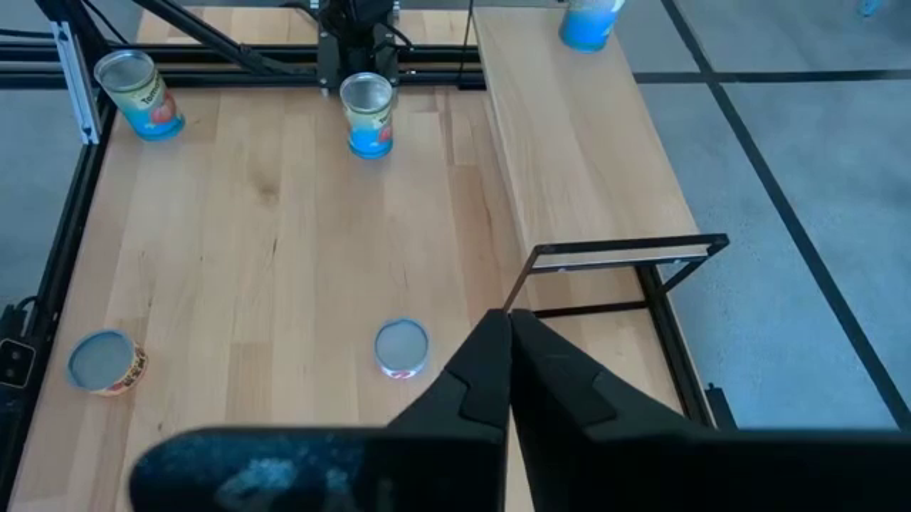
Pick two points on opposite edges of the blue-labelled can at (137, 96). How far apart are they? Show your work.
True size ≈ 6.4 cm
Edge pixels: (122, 108), (161, 79)
Size in the image = √((161 − 122)² + (108 − 79)²) = 49 px
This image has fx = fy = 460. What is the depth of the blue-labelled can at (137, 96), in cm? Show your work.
Distance = focal length × true size / size in the image = 460 × 6.4 / 49 = 60.1 cm
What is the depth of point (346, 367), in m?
0.533
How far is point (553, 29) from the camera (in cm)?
63.3
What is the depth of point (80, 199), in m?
0.588
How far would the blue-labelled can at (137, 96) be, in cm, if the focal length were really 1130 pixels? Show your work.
Distance = focal length × true size / size in the image = 1130 × 6.4 / 49 = 147.6 cm
